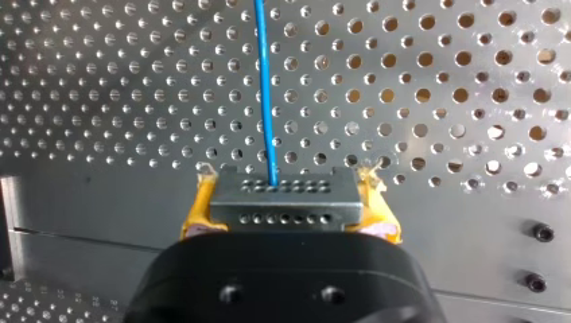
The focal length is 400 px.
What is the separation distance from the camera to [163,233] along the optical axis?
31.9 cm

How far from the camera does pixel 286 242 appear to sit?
86mm

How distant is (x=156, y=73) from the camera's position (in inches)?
11.58

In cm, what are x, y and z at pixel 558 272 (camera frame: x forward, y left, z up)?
(22.9, -15.3, -5.6)

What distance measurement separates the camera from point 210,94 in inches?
11.29

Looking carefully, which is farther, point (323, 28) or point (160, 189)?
point (160, 189)

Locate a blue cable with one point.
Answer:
(264,86)

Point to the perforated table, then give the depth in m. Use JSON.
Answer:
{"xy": [445, 101], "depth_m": 0.233}

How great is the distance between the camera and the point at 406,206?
0.251 metres

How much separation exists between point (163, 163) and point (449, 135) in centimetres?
20.1

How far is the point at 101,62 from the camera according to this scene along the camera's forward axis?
1.011 feet

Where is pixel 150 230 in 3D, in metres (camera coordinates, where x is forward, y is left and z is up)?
(0.322, 0.109, -0.046)

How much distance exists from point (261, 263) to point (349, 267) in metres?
0.017

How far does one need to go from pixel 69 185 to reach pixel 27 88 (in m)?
0.087

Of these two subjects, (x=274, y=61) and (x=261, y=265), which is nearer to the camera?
(x=261, y=265)

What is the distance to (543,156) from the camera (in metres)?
0.222

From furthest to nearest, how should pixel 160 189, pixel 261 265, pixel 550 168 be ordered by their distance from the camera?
pixel 160 189 > pixel 550 168 > pixel 261 265

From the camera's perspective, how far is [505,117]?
0.225 metres

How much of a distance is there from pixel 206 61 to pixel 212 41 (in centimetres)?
1.4

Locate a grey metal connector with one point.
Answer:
(283, 201)
